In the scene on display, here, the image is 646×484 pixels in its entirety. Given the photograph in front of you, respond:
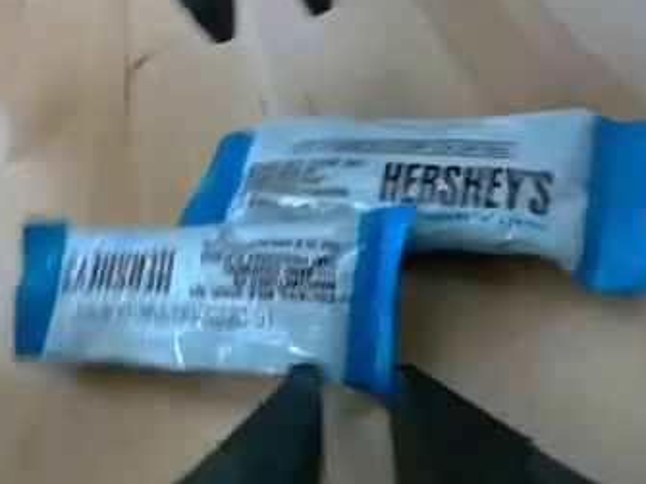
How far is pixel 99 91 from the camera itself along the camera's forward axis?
0.194 m

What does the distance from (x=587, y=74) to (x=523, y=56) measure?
15 mm

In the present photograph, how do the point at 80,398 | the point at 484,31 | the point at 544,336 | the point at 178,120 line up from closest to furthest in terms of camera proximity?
1. the point at 544,336
2. the point at 80,398
3. the point at 484,31
4. the point at 178,120

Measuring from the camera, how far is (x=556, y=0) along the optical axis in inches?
5.88

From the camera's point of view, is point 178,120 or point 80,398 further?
point 178,120

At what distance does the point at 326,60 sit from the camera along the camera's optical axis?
0.542 feet

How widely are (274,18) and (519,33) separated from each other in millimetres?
72

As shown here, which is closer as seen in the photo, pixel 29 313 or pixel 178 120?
pixel 29 313

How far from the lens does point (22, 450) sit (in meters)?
0.125

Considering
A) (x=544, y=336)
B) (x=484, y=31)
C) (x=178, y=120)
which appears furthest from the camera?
(x=178, y=120)

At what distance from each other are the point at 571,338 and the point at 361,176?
0.146 feet

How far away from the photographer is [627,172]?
103 mm

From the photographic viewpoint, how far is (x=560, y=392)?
9.9cm

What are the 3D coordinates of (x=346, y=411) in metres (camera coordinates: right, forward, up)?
(0.004, 0.108, -0.030)

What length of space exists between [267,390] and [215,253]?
0.027 metres

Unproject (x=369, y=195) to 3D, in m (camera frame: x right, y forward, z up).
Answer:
(0.008, 0.110, 0.008)

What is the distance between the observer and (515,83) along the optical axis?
0.456 feet

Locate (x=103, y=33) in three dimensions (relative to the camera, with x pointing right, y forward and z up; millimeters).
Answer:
(-75, 213, 70)

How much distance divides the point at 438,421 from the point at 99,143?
0.443 feet

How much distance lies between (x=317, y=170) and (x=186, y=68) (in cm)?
8.8

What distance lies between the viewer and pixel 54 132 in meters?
0.190

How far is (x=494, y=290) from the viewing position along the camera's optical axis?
0.112 metres
